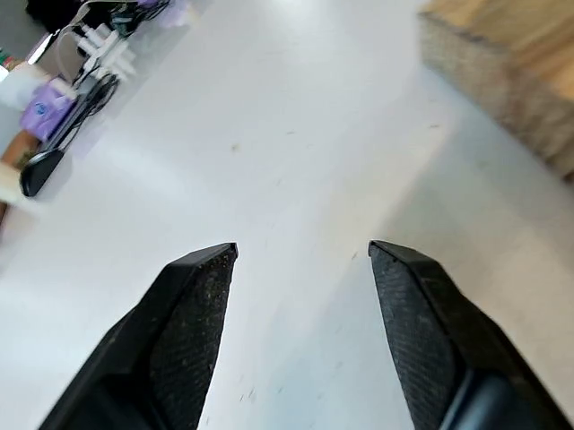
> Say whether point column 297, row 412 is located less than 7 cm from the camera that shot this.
nope
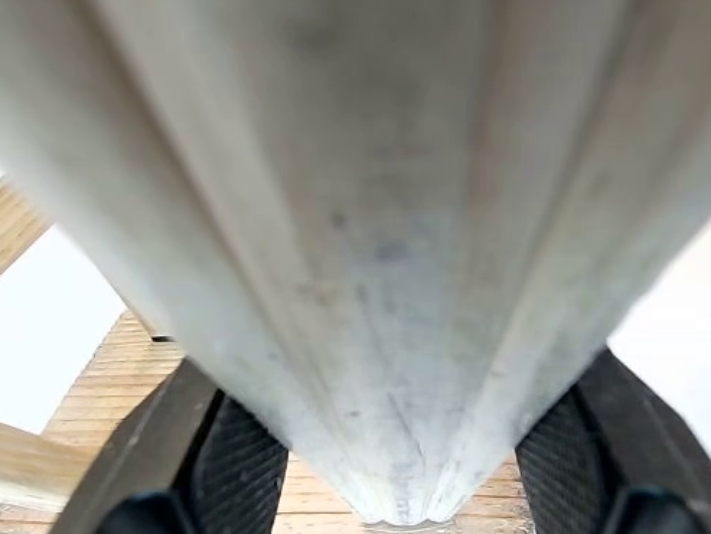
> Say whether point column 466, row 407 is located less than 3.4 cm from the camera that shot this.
nope
